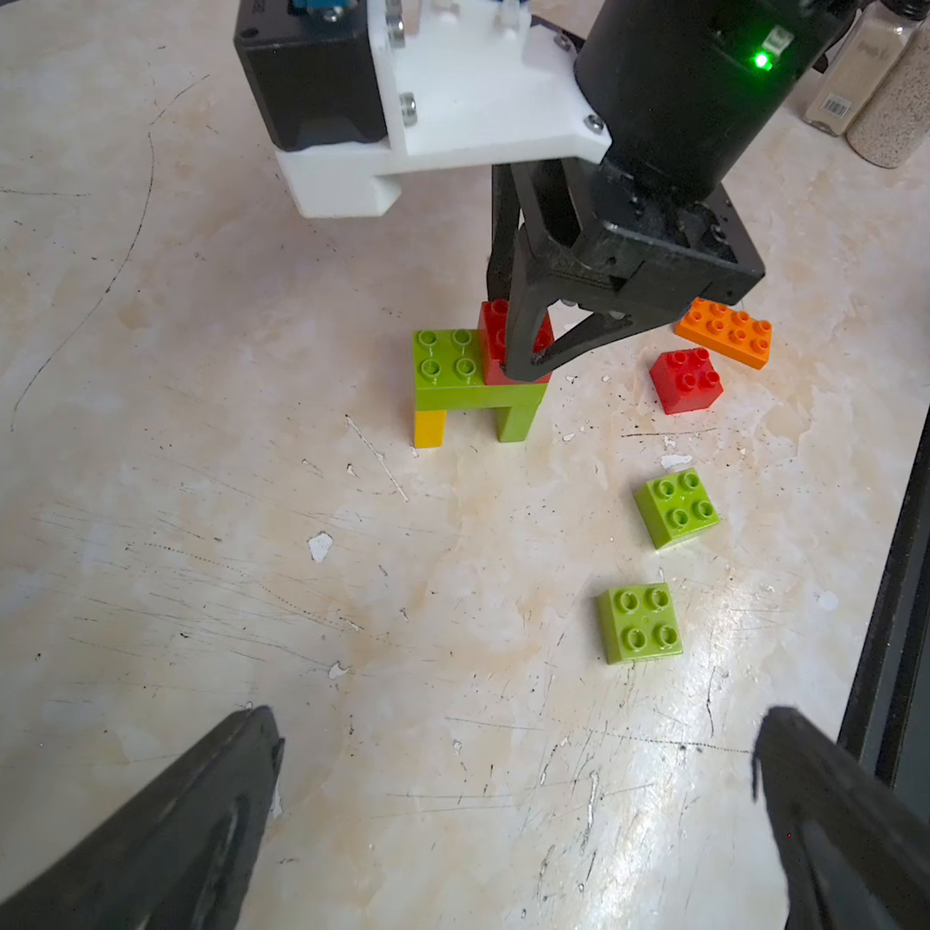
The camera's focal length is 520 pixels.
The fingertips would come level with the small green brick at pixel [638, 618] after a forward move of 124 millimetres.
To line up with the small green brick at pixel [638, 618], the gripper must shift right.
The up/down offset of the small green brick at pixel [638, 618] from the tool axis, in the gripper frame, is 93 millimetres down.
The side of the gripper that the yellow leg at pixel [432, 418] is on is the left.
